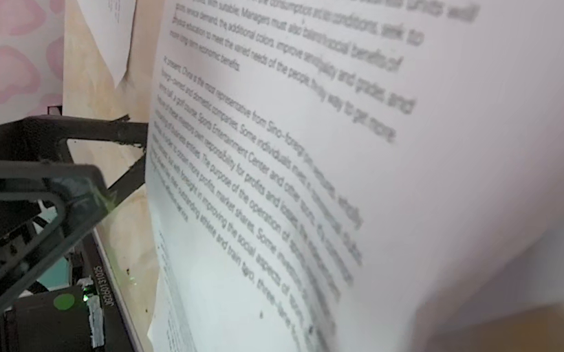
**How far off is the spot at column 447, row 3 from whoever took this picture?
Options: 0.5 inches | 0.9 inches | 3.3 inches | 1.7 inches**
3.3 inches

**From the spot at column 307, row 12, how far is the spot at column 166, row 128?
Options: 2.3 inches | 4.3 inches**
4.3 inches

**How far is the spot at column 509, row 56 from where the picture was taken?
Options: 5.4 inches | 3.1 inches**
3.1 inches

**Is the camera closer to the spot at column 307, row 12 than to the spot at column 108, row 275?
Options: No | Yes**
Yes

**At what distance from the camera does the spot at column 521, row 292 appear?
Options: 1.8 inches | 3.6 inches**
3.6 inches

